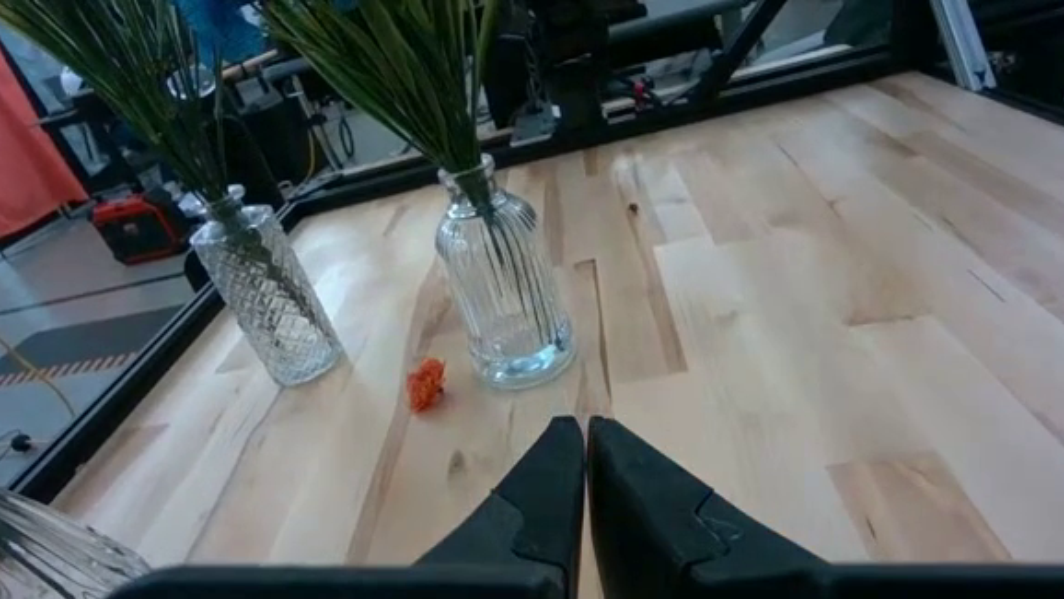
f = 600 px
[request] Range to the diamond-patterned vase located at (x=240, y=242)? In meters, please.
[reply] The estimated depth of the diamond-patterned vase located at (x=240, y=242) from the camera is 0.369 meters.
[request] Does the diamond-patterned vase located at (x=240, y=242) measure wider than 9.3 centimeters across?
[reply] no
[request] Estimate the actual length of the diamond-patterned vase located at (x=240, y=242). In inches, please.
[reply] Lengthwise, the diamond-patterned vase located at (x=240, y=242) comes in at around 5.1 inches.
